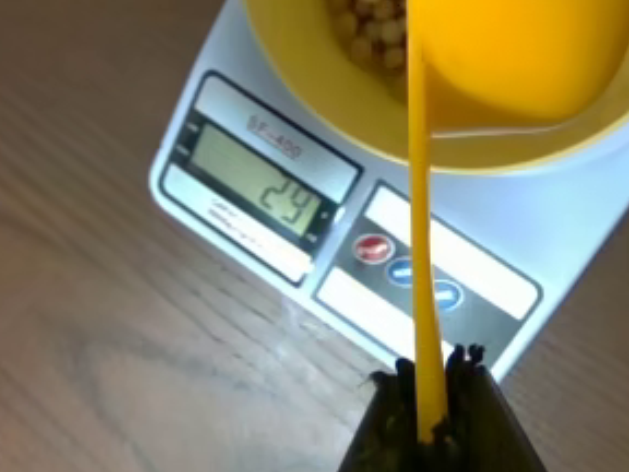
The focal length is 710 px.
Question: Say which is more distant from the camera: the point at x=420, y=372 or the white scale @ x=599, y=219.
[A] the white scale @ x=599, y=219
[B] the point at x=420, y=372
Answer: A

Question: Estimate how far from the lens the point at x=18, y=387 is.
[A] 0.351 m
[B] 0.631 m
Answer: A

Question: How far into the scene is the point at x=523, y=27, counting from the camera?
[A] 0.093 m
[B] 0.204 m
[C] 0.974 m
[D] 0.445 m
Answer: A

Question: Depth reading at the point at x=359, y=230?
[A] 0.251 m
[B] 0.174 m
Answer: A

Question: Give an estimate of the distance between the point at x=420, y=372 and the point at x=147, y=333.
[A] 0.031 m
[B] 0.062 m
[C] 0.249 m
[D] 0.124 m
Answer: C

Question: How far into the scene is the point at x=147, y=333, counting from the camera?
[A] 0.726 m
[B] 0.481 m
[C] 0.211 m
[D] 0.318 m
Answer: D

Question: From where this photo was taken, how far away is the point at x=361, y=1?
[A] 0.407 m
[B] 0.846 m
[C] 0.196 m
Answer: C

